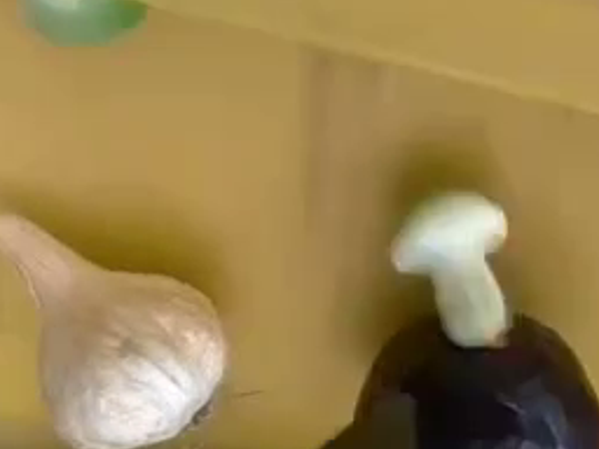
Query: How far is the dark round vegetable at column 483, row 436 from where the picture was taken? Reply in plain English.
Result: The z-distance from the camera to the dark round vegetable at column 483, row 436 is 18.9 centimetres.
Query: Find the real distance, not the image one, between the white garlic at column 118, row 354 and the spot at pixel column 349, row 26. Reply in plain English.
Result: Between the white garlic at column 118, row 354 and the spot at pixel column 349, row 26, the distance is 11.0 centimetres.
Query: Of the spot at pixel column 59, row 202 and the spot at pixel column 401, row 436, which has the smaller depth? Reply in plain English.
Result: Between the spot at pixel column 401, row 436 and the spot at pixel column 59, row 202, the nearer to the camera turns out to be the spot at pixel column 401, row 436.
